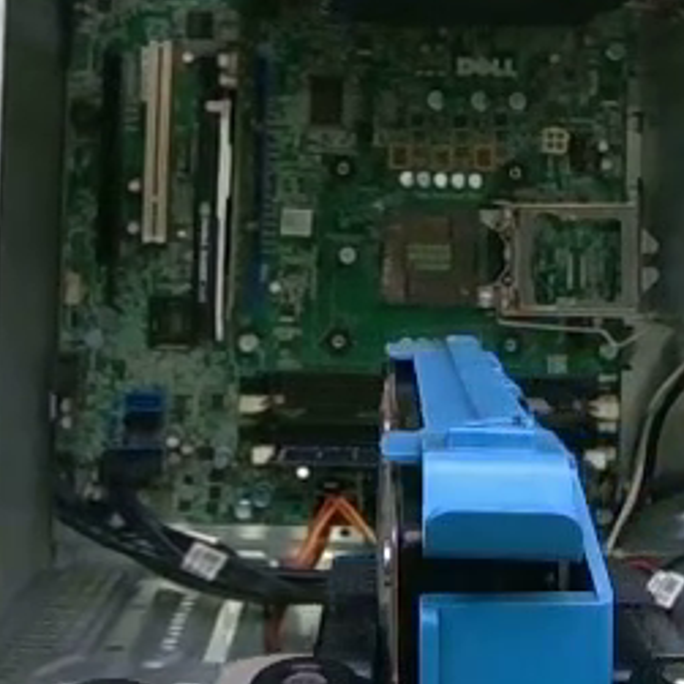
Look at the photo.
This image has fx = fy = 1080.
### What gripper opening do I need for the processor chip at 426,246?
1.6 in

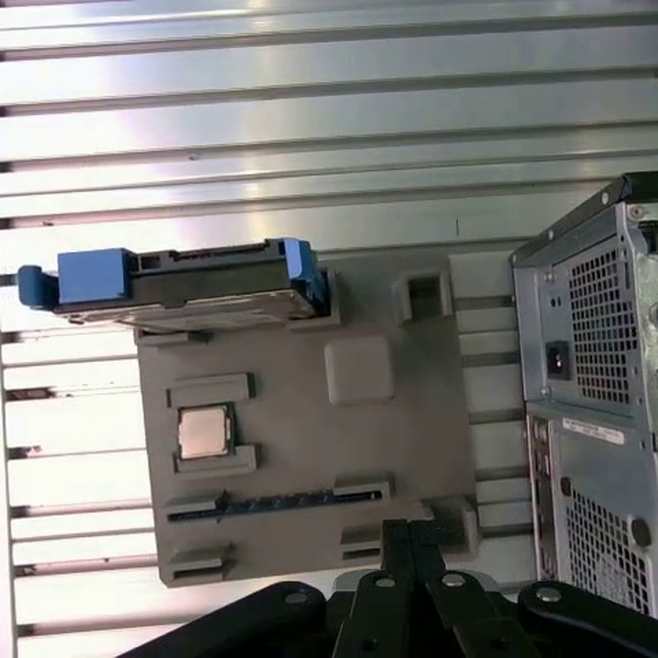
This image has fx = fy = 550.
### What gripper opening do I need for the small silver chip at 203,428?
1.3 in

